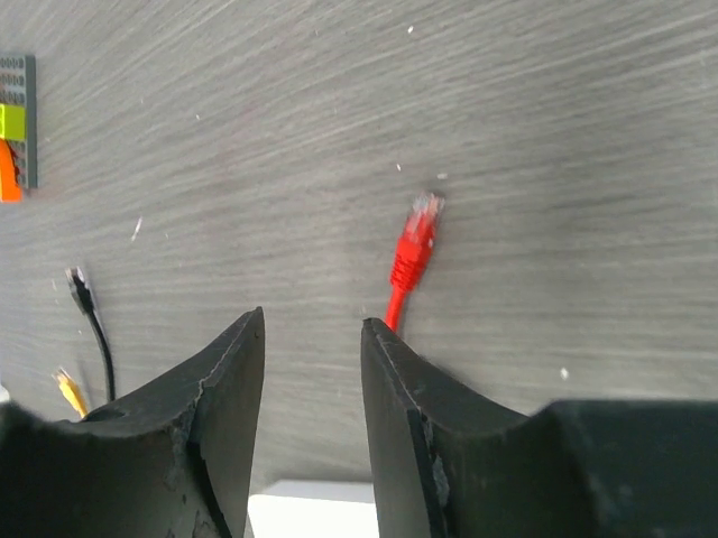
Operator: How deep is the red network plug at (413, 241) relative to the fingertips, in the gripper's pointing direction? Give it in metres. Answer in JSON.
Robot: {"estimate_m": 0.060}
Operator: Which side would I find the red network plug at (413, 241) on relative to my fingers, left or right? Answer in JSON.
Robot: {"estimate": "right"}
